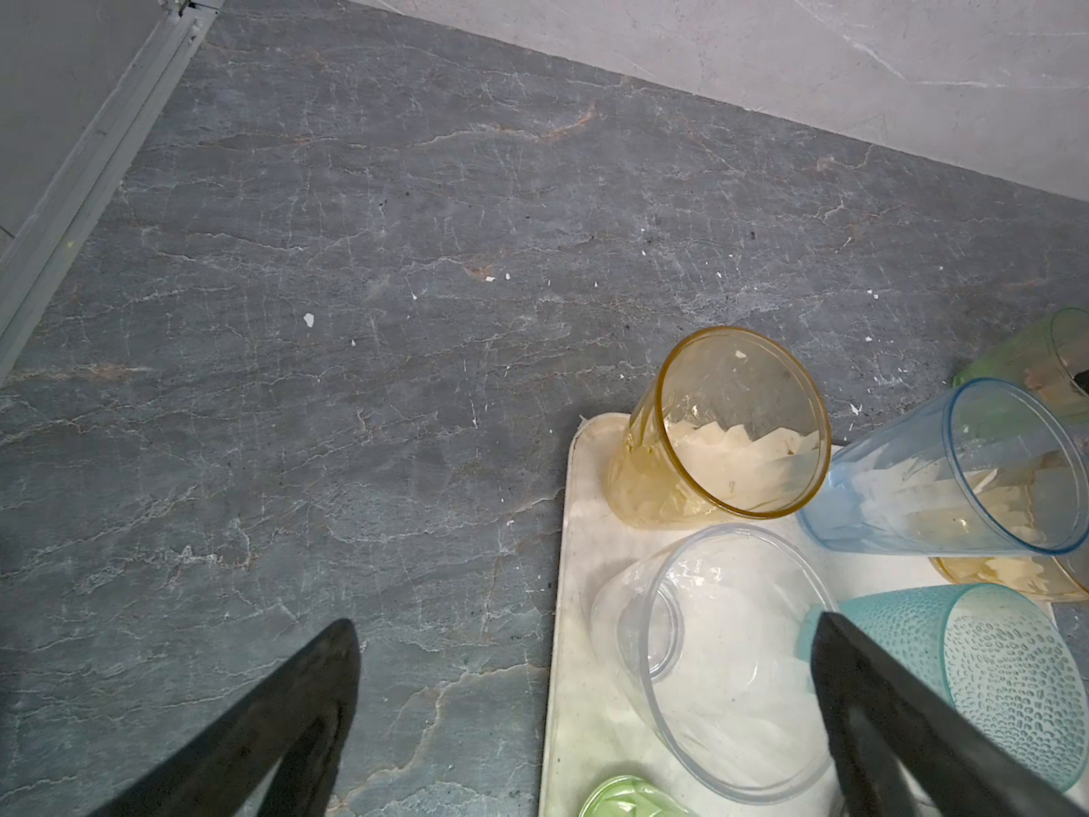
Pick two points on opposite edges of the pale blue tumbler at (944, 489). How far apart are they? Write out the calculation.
Actual size ≈ 8.1 cm
Edge pixels: (944, 394), (945, 555)
Size in the image = √((945 - 944)² + (555 - 394)²) = 161 px
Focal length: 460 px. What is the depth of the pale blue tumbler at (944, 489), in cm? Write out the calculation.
Depth = focal length × actual size / size in the image = 460 × 8.1 / 161 = 23.1 cm
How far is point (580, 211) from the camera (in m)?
0.410
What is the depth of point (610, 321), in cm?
37.4
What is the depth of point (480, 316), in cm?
35.1
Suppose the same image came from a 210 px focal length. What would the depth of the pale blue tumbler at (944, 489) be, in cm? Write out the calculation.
Depth = focal length × actual size / size in the image = 210 × 8.1 / 161 = 10.6 cm
